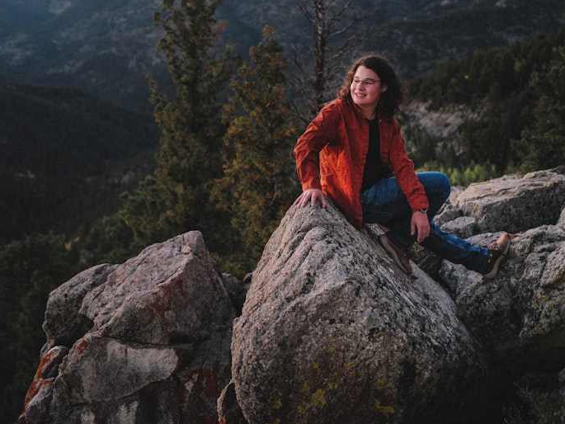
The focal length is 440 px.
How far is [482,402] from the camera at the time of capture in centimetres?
458

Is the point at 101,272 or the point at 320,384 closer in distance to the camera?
the point at 320,384

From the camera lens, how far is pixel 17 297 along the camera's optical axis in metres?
22.9

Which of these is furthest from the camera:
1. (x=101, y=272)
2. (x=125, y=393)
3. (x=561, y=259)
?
(x=101, y=272)

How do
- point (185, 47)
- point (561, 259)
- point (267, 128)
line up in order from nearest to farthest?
point (561, 259)
point (267, 128)
point (185, 47)

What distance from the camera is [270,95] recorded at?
527 inches

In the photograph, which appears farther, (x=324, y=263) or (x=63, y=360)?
(x=63, y=360)

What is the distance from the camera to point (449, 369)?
4070 mm

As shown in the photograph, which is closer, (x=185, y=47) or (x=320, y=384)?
(x=320, y=384)

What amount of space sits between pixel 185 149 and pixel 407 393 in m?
15.5

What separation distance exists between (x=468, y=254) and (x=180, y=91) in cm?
1534

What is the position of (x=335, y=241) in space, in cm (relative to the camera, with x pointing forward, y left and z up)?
(428, -48, -27)

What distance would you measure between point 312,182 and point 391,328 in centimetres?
159

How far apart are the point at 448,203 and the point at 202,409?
578 cm

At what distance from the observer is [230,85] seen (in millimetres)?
13635

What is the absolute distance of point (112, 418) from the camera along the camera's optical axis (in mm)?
5870

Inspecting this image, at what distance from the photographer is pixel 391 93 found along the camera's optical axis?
451 cm

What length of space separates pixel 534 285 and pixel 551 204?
335 cm

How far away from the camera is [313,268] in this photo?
160 inches

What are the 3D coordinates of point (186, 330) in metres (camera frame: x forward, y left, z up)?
(6.28, 1.37, -1.67)

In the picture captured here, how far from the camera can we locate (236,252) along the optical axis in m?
18.0

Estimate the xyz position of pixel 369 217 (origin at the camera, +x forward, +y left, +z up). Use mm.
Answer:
(4806, -891, -48)

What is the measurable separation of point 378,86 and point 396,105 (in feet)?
1.14
